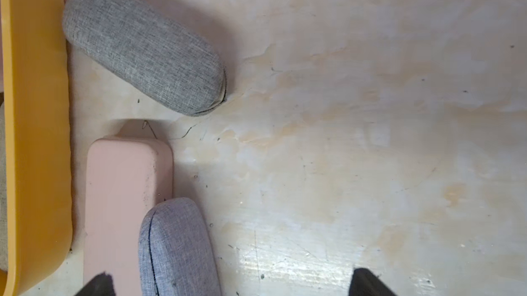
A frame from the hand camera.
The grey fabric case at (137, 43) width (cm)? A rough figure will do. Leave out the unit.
6

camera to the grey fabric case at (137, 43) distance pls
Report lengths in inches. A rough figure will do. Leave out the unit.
9

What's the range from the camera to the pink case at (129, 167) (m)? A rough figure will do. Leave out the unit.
0.23

